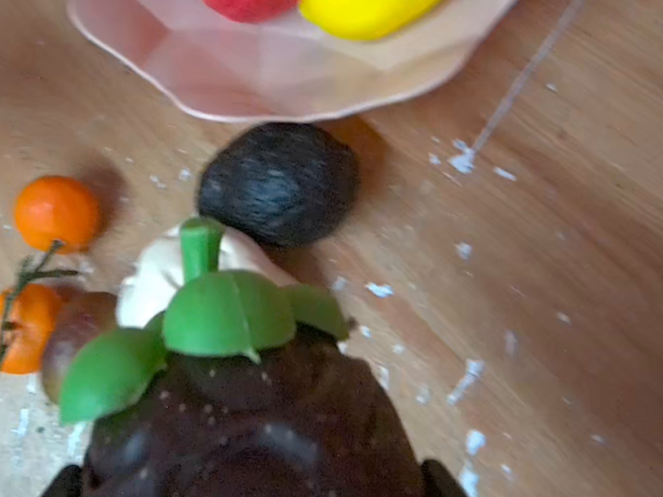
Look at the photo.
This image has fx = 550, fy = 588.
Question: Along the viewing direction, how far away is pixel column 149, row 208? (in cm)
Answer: 30.2

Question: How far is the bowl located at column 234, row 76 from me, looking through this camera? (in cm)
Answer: 28.9

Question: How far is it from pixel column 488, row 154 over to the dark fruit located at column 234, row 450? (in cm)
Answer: 25.3

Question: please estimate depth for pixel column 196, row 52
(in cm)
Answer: 29.3

